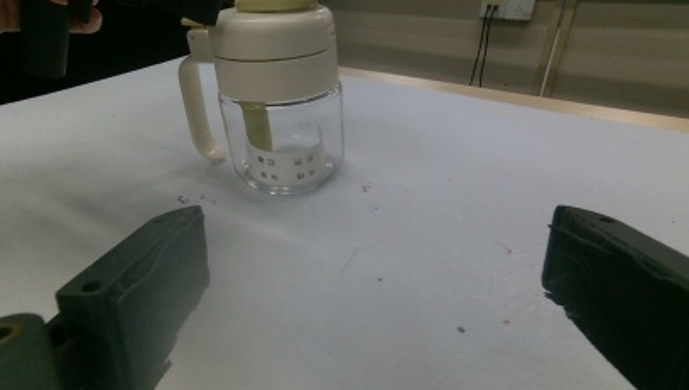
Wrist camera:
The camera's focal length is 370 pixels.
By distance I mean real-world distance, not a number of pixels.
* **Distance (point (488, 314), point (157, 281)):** 153 mm
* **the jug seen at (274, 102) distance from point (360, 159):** 106 mm
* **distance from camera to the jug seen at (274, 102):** 214 mm
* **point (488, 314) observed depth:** 173 mm
